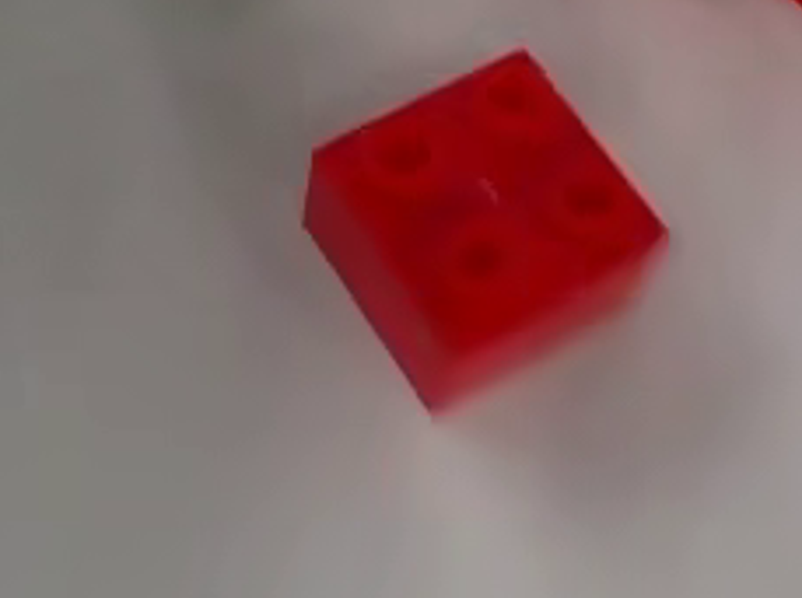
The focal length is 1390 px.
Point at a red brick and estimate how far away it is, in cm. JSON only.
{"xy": [478, 218], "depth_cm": 16.5}
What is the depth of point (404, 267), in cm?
16.2
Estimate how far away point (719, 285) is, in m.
0.192
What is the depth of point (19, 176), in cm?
18.2
